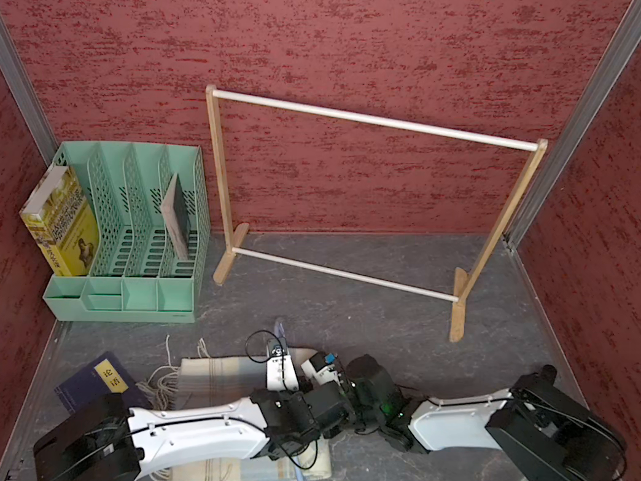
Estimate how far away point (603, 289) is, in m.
0.933
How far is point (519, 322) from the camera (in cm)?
106.0
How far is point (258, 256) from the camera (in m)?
1.165
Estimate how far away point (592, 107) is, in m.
0.956
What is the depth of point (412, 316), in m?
1.071
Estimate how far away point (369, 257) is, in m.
1.188
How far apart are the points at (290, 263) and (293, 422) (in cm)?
58.8
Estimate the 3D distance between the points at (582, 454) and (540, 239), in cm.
82.3
